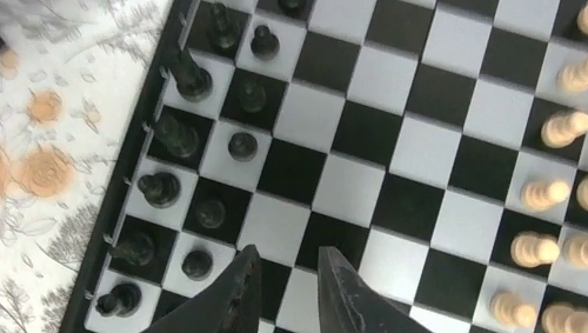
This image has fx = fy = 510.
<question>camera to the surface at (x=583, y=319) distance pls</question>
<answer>From the lens, the surface at (x=583, y=319) is about 23 cm away.</answer>
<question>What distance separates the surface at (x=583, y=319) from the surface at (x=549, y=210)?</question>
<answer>Straight-line distance, the surface at (x=583, y=319) to the surface at (x=549, y=210): 6 cm.</answer>
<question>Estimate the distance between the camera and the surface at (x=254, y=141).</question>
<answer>Looking through the camera, the surface at (x=254, y=141) is about 27 cm away.</answer>
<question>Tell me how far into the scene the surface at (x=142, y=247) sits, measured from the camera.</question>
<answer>The surface at (x=142, y=247) has a depth from the camera of 26 cm.</answer>
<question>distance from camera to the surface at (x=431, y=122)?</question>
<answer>The surface at (x=431, y=122) has a depth from the camera of 27 cm.</answer>
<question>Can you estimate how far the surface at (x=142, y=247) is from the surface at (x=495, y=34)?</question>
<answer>A string stretched from the surface at (x=495, y=34) to the surface at (x=142, y=247) would measure 22 cm.</answer>
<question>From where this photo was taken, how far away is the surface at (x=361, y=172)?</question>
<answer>From the viewpoint of this photo, the surface at (x=361, y=172) is 27 cm away.</answer>
